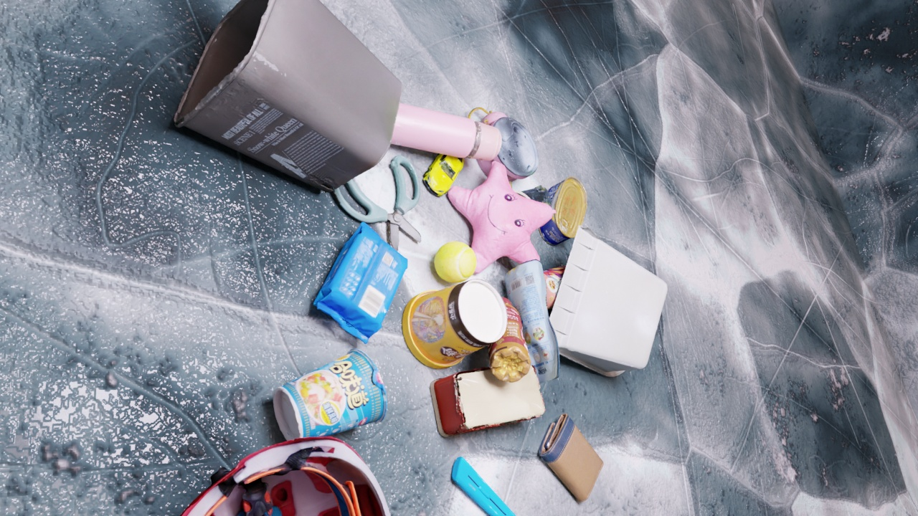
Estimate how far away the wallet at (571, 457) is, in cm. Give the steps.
Opposite edges: (547, 429), (594, 484)
Physical size ≈ 11.7 cm
Apparent size = sqrt((594 - 547)^2 + (484 - 429)^2) = 72 px
Focal length ≈ 660 px
Depth = focal length * physical size / apparent size = 660 * 11.7 / 72 = 107.2 cm
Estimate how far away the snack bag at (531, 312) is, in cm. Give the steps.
Opposite edges: (520, 264), (543, 382)
Physical size ≈ 19.3 cm
Apparent size = sqrt((543 - 520)^2 + (382 - 264)^2) = 120 px
Depth = focal length * physical size / apparent size = 660 * 19.3 / 120 = 106.2 cm
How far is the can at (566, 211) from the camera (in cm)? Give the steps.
Opposite edges: (570, 177), (557, 245)
Physical size ≈ 13.2 cm
Apparent size = sqrt((570 - 557)^2 + (245 - 177)^2) = 69 px
Depth = focal length * physical size / apparent size = 660 * 13.2 / 69 = 126.3 cm
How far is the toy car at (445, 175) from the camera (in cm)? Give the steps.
Opposite edges: (461, 158), (437, 196)
Physical size ≈ 7.6 cm
Apparent size = sqrt((461 - 437)^2 + (196 - 158)^2) = 45 px
Depth = focal length * physical size / apparent size = 660 * 7.6 / 45 = 111.5 cm
